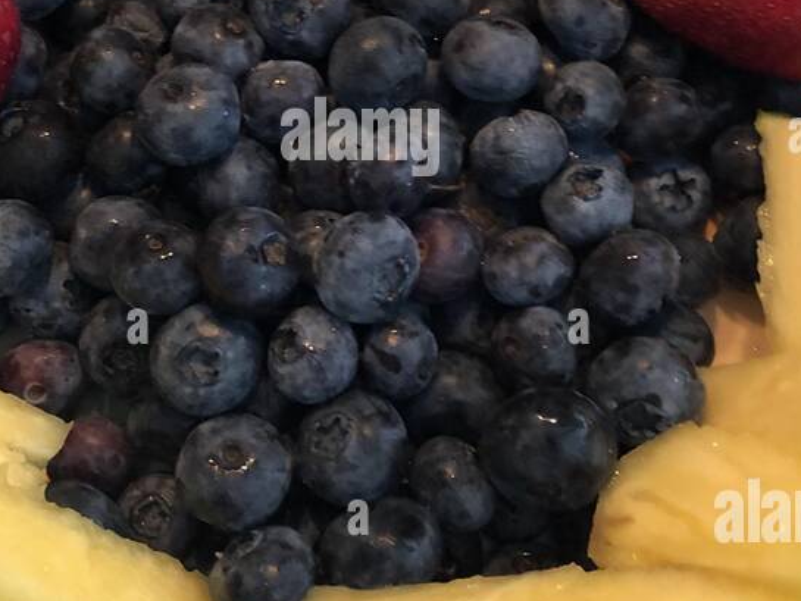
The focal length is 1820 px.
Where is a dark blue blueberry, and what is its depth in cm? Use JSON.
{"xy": [548, 450], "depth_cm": 23.9}
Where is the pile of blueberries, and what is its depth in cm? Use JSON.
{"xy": [313, 266], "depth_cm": 25.0}
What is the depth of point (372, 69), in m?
0.255
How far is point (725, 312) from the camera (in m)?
0.271
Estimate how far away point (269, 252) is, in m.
0.248
